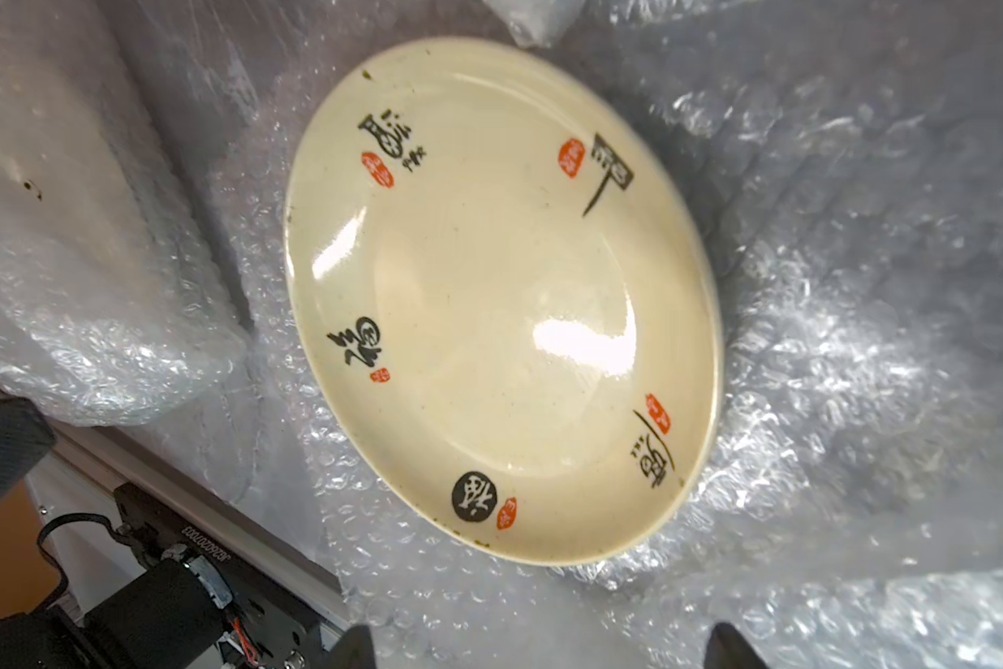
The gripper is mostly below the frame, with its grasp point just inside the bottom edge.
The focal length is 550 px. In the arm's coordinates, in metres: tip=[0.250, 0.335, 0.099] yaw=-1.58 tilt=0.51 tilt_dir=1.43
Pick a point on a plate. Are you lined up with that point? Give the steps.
Plate: at (502, 299)
Spot straight below the gripper: (670, 450)
Gap right in the image ≈ -0.061 m
Gap up in the image ≈ 0.027 m
Image right, in the arm's axes = (cos(yaw), sin(yaw)) = (cos(-1.58), sin(-1.58)) = (-0.009, -1.000)
Image up, in the arm's axes = (-sin(yaw), cos(yaw)) = (1.000, -0.009)
Move = gap right × image right + gap up × image up = -0.061 × (-0.009, -1.000) + 0.027 × (1.000, -0.009) = (0.028, 0.061) m
Goal = tip + move = (0.250, 0.335) + (0.028, 0.061) = (0.278, 0.396) m
Length of the move = √(0.028² + 0.061²) = 0.067 m
Lined up (within 0.02 m)? 0.067 ≥ 0.02, so no
